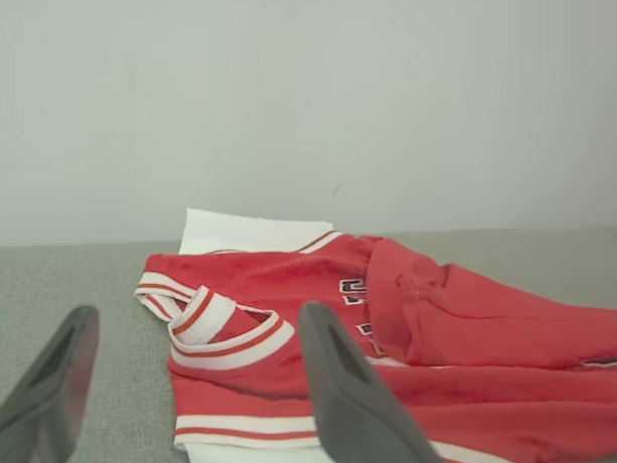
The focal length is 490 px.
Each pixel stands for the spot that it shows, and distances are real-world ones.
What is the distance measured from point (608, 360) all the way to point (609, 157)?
556mm

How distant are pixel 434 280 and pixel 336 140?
13.38 inches

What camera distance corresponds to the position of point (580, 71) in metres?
0.74

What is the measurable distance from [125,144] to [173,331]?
383 mm

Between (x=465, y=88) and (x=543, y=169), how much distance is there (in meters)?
0.18

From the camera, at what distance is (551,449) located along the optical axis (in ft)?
0.80

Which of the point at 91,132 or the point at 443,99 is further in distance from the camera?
the point at 443,99

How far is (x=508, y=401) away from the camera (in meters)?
0.27

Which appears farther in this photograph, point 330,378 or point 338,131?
point 338,131

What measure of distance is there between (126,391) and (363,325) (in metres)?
0.16

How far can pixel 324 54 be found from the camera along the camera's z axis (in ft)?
2.03

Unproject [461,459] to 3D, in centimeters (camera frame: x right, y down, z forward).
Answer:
(7.0, 10.4, 22.6)

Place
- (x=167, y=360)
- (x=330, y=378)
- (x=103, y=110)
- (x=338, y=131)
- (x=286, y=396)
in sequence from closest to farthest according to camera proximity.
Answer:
(x=330, y=378)
(x=286, y=396)
(x=167, y=360)
(x=103, y=110)
(x=338, y=131)

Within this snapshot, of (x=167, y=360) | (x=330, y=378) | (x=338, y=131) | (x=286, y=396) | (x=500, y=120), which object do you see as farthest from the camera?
(x=500, y=120)

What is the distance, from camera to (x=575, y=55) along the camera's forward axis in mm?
729

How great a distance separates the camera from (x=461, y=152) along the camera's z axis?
2.381 ft

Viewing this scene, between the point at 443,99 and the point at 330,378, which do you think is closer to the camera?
the point at 330,378

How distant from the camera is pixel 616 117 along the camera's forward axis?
2.577 feet

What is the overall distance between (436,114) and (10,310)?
569 millimetres

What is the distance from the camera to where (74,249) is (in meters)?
0.42

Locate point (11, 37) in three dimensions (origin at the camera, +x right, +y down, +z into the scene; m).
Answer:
(-0.316, -0.214, 0.494)

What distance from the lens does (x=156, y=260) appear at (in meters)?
0.35

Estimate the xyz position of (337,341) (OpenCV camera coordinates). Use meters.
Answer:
(0.006, 0.022, 0.096)
